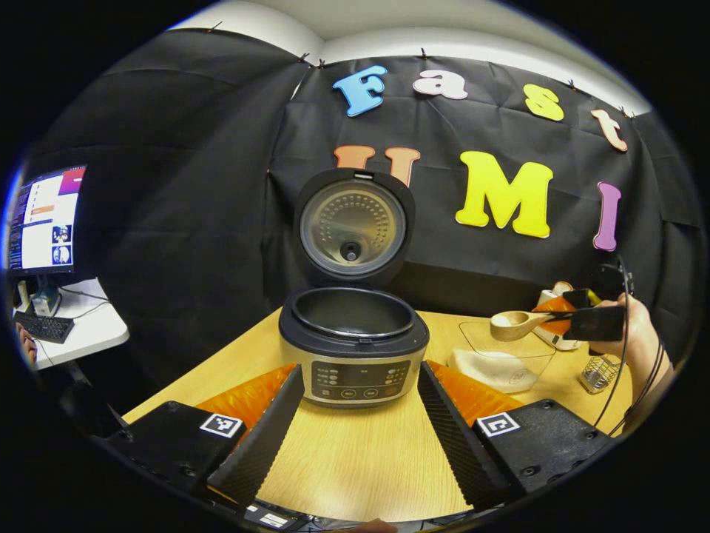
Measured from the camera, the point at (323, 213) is 15.5 inches away.
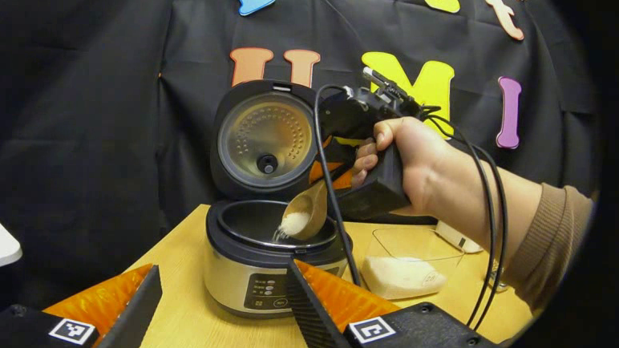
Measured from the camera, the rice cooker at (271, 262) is 10.8 inches away.
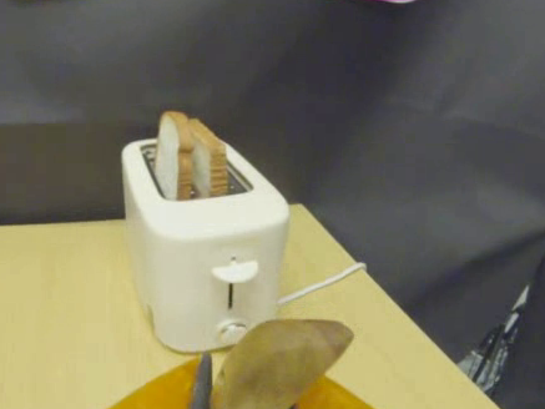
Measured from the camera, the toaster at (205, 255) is 12.1 inches away.
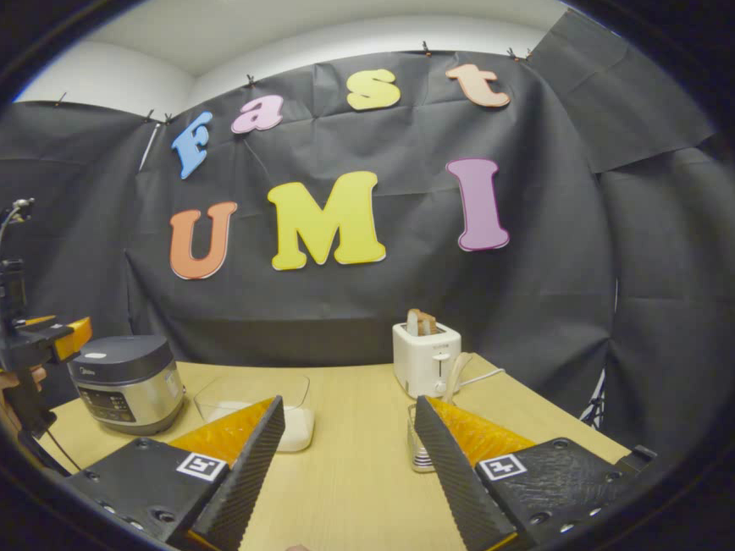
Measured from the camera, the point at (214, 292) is 33.9 inches away.
